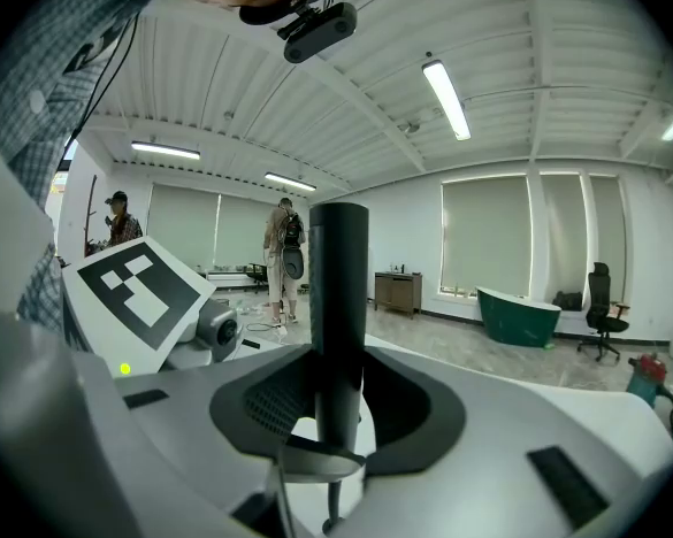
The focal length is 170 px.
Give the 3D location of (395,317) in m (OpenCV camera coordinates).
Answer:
(1.052, 0.890, 2.977)

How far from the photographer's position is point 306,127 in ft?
6.739

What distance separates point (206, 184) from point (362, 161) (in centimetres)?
386.5

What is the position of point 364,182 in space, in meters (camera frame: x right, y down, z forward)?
(0.658, -2.058, 3.762)

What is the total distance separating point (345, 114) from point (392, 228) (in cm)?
240.3

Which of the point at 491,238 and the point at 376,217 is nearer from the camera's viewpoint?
the point at 491,238

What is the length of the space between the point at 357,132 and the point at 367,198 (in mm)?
1893

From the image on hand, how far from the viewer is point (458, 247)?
2.758 metres

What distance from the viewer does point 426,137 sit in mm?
2043

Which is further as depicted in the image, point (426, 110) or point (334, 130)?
point (334, 130)

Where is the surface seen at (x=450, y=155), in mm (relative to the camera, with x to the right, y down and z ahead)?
(2053, -2000, 2370)

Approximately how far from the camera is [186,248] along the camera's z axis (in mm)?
3594

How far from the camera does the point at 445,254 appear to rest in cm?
292.6

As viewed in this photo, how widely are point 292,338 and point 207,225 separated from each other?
394.5cm

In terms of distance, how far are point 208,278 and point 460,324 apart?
18.239 ft

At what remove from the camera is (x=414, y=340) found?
2.117m

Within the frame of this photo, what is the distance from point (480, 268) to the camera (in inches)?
98.55

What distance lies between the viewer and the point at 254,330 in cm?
212.6

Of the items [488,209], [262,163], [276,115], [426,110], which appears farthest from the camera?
[262,163]

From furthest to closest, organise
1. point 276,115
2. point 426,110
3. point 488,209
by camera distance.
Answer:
point 488,209
point 276,115
point 426,110

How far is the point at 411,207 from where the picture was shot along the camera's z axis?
10.706 ft

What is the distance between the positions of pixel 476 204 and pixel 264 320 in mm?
4124

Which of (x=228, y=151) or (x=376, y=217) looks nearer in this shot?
(x=228, y=151)
